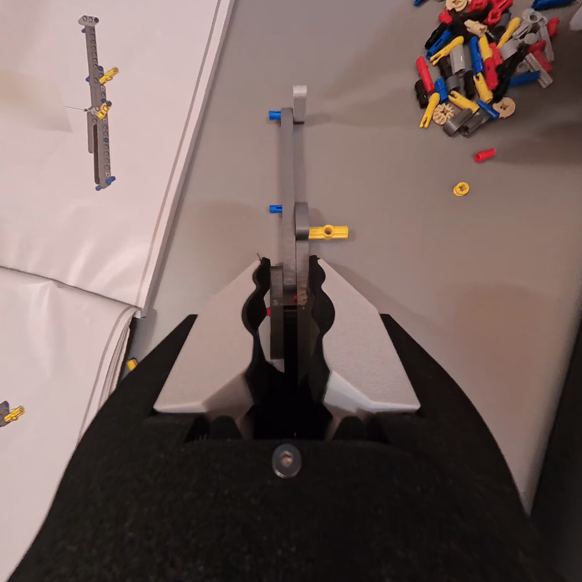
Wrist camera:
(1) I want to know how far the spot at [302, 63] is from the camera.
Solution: 168mm
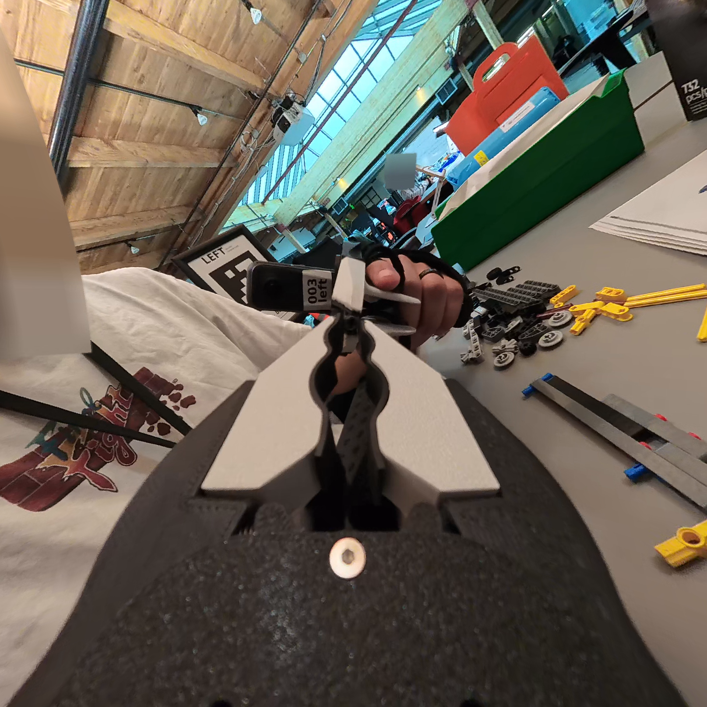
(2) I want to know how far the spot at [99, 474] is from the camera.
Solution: 253mm
